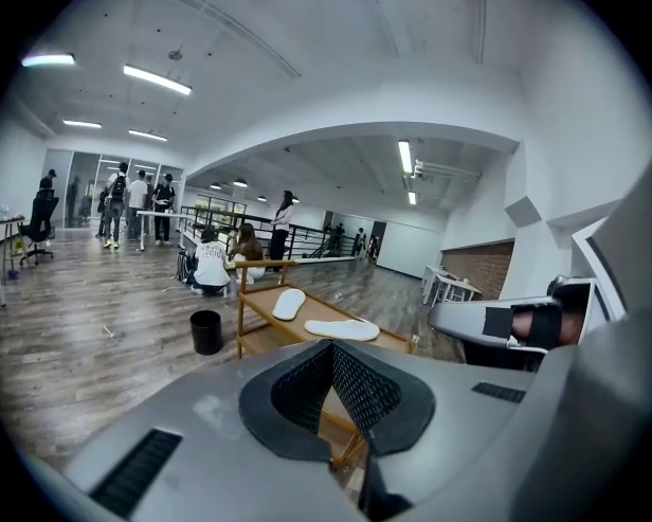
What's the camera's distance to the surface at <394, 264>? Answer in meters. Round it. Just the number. 5.6
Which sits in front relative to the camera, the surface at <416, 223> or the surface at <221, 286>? surface at <221, 286>
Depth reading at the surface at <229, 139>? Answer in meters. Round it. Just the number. 2.7
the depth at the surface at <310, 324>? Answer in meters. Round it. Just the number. 0.5
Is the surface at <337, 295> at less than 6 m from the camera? yes
